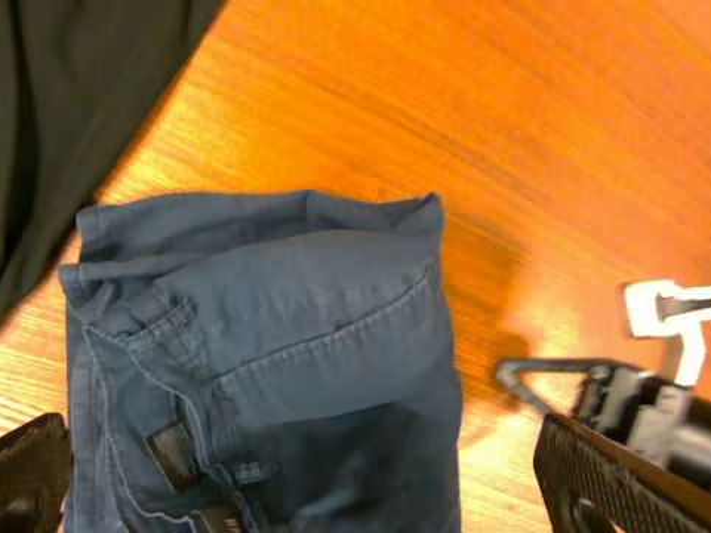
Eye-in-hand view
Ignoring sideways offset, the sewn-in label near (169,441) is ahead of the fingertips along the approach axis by 14 centimetres.
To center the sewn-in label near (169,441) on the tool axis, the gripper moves 8 centimetres to the left and 15 centimetres down.
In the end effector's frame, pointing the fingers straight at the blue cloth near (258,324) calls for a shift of 3 centimetres to the left and 9 centimetres down.
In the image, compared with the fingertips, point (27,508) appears lower.
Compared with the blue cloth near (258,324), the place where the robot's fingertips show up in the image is lower.
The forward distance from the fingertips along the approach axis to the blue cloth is 18 centimetres.
